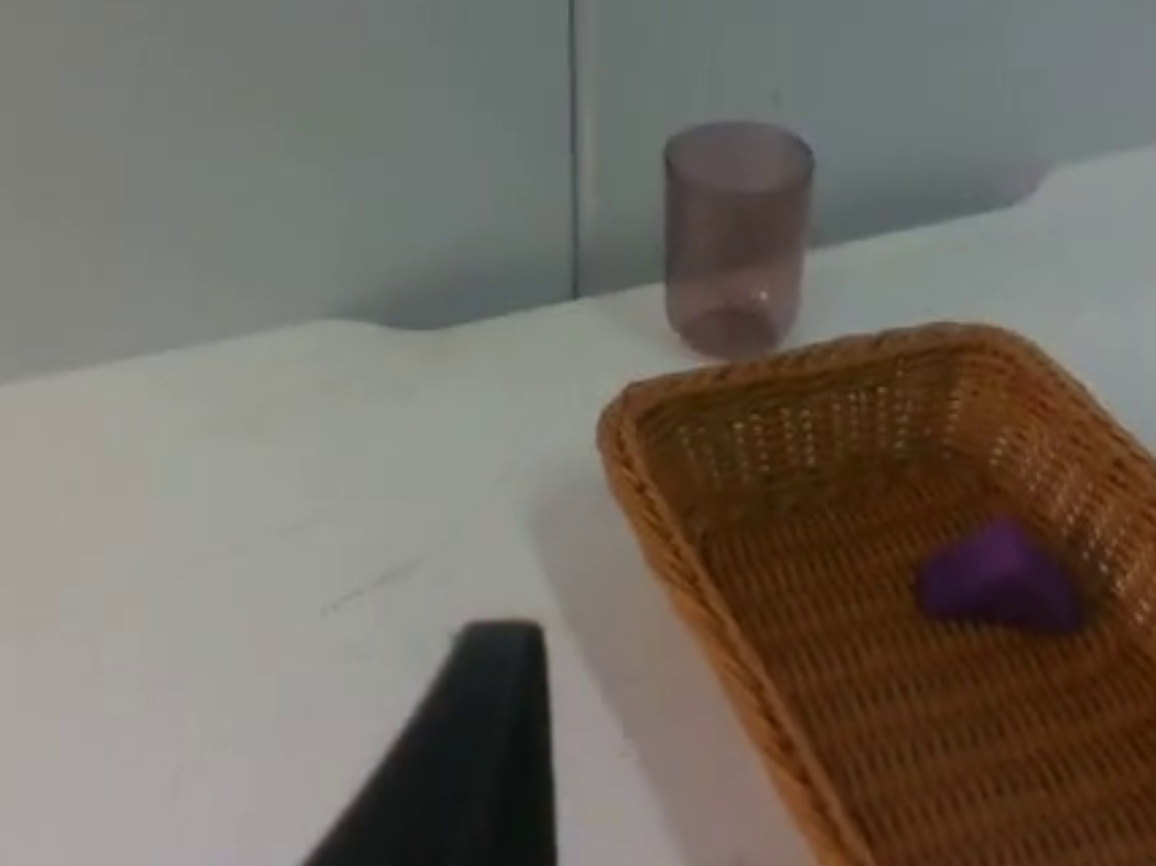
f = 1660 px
Would a ruler show the block as wider than 2 centimetres? (yes/no)
Answer:
yes
please estimate depth for the basket
Give it in centimeters.
Answer:
about 61.0 centimetres
Give me a length estimate for the block. Give it in centimeters.
Answer:
about 5.7 centimetres
